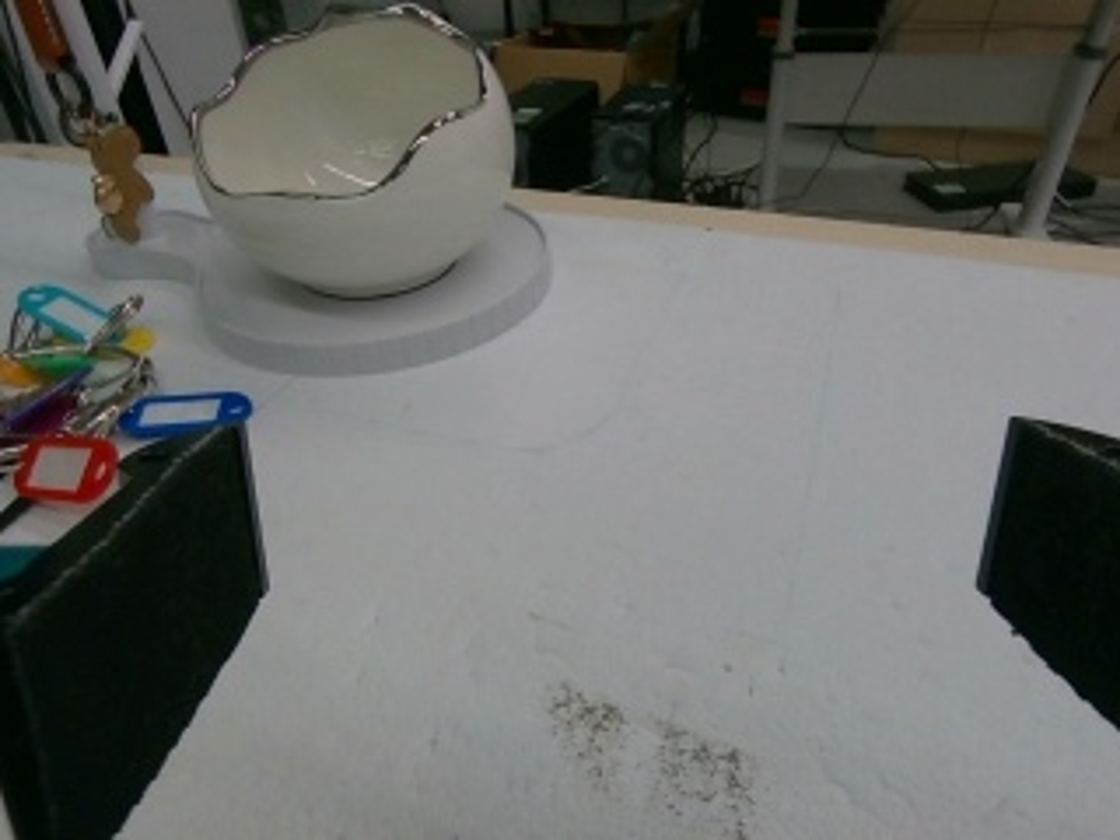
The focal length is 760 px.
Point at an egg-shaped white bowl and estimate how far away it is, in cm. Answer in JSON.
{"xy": [355, 124], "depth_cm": 36.2}
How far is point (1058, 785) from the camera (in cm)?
16.4
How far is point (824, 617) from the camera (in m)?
0.202
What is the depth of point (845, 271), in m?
0.357
